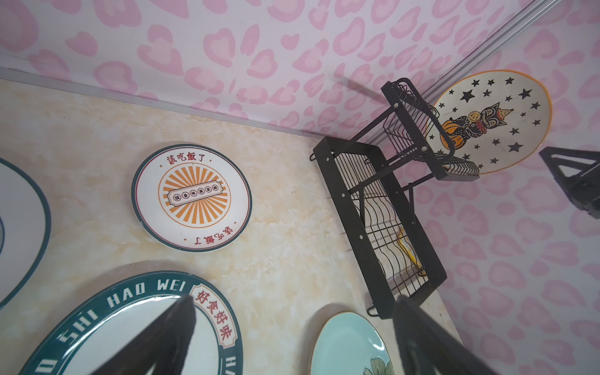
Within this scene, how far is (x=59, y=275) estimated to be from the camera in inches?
8.98

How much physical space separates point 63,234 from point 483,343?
3.177ft

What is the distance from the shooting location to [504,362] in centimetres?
57.2

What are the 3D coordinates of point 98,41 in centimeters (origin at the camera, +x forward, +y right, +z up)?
(31.2, -28.7, 20.3)

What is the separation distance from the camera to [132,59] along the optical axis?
1.136 feet

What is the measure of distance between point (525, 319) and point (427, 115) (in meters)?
0.603

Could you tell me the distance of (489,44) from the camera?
0.565 meters

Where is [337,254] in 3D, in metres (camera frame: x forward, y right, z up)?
(0.475, 0.103, -0.143)

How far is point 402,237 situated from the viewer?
2.076 ft

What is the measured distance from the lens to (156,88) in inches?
15.67

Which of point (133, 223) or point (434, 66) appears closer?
point (133, 223)

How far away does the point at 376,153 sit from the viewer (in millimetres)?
706

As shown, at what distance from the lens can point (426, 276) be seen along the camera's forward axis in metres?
0.606

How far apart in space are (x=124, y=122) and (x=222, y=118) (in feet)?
0.591

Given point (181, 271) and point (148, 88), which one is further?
point (148, 88)

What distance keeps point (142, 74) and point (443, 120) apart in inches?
26.90

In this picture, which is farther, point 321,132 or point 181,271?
point 321,132

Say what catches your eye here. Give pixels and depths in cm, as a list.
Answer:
- lettered plate (129, 324): 23.7 cm
